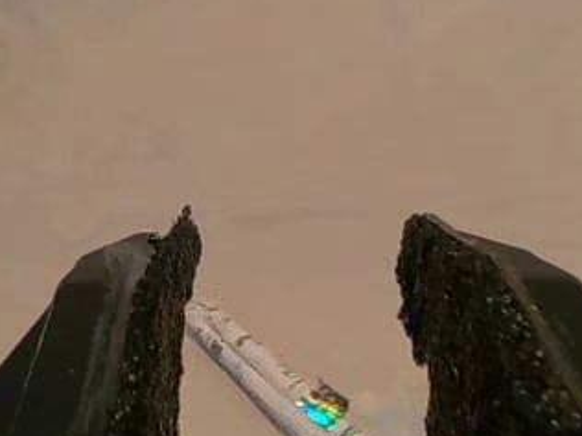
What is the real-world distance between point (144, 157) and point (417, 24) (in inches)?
11.20

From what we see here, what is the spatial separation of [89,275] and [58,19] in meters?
0.764

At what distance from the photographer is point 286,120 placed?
609 millimetres

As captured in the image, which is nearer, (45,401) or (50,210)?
(45,401)

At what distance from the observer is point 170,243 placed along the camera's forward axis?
91 mm

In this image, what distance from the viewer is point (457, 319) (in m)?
0.091

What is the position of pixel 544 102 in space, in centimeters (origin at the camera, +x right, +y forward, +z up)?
(19.2, 58.9, 8.9)

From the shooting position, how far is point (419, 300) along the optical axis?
0.108m

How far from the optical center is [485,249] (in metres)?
0.089

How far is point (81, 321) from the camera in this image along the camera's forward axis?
73 millimetres

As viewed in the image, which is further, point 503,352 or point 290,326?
point 290,326

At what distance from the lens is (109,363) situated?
0.068 meters

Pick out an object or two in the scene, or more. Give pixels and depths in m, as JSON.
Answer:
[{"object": "tube", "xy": [288, 390], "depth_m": 0.422}]

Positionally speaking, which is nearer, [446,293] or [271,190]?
[446,293]

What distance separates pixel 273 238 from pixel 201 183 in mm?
84

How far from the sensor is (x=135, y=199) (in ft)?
1.832

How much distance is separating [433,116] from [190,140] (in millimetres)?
192

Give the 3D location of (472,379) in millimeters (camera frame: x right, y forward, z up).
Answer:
(19, 84, -17)
